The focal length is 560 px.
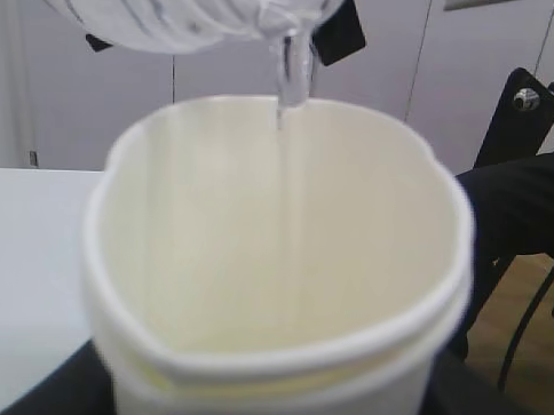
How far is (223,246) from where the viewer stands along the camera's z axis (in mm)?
129

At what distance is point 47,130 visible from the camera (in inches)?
58.18

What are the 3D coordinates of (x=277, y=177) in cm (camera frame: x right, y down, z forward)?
(0.0, -0.7, 12.7)

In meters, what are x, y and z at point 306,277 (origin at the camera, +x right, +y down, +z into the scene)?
(0.007, 0.017, 0.134)

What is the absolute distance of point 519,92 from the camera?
1171 millimetres

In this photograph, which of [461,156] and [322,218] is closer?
[322,218]

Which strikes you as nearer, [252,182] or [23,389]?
[252,182]

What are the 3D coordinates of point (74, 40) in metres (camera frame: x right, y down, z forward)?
(-0.501, -0.414, 1.377)

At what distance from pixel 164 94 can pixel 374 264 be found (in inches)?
56.83

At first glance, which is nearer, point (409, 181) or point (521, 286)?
point (409, 181)

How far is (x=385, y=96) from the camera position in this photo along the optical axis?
1734 millimetres

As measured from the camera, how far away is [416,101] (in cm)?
176.5

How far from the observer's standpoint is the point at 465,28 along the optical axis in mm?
1682

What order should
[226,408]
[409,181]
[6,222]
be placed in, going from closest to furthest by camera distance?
[226,408] < [409,181] < [6,222]

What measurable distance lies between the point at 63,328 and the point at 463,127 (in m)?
1.699

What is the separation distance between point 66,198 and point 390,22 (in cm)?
137.1

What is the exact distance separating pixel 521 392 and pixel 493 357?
0.394 ft

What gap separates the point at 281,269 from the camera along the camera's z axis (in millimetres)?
135

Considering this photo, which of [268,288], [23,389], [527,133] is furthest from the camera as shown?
[527,133]

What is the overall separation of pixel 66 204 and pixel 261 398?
42.5 centimetres

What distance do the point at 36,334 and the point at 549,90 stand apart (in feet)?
3.972

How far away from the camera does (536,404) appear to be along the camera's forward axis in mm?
1300

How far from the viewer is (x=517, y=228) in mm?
1006
